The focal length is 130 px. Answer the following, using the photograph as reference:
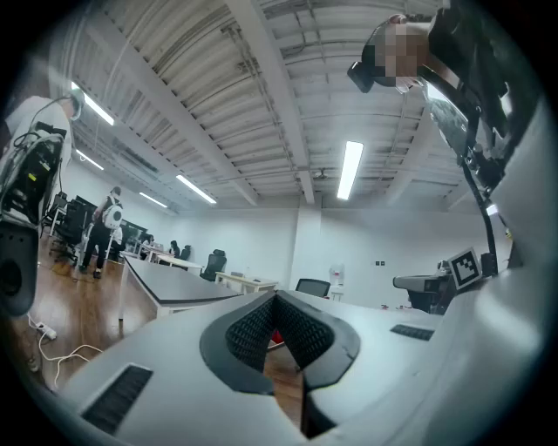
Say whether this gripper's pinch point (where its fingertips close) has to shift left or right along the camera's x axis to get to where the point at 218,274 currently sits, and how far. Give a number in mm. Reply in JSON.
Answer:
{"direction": "left", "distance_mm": 1187}

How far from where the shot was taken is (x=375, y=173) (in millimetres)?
2118

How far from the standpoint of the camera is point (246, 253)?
11.090 feet

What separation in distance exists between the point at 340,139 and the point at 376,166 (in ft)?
3.013

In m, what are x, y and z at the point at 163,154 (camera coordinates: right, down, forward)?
(-2.747, -1.622, 2.330)

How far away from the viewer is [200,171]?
2906 mm

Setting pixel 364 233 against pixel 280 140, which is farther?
pixel 364 233

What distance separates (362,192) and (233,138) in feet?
9.590

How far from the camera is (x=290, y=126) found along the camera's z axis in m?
1.344

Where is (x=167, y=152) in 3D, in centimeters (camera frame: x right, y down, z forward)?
(-252.6, -161.0, 225.6)

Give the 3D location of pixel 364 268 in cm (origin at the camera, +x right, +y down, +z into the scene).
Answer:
(179.9, 97.2, 239.4)

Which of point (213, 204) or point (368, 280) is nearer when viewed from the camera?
point (368, 280)

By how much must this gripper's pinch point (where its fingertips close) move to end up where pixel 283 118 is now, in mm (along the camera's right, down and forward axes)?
(47, -1228, 1140)

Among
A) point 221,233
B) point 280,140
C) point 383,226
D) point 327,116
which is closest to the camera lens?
point 327,116

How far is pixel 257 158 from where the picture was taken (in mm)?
2341

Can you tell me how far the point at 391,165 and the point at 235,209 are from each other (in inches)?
158.40

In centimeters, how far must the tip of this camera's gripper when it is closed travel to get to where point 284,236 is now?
311.0

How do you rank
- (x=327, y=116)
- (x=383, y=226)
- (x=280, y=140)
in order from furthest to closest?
(x=383, y=226) > (x=280, y=140) > (x=327, y=116)

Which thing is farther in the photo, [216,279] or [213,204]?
[213,204]

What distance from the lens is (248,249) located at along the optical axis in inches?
133.89

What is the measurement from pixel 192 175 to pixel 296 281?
12.240ft

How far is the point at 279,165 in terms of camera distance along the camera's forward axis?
2457 millimetres

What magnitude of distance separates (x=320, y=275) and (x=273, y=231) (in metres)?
1.547

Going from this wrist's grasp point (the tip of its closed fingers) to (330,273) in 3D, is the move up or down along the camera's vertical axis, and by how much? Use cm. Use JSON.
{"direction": "down", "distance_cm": 99.8}

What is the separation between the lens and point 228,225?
3865 mm

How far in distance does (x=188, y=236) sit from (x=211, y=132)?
3.896m

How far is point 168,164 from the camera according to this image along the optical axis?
102.17 inches
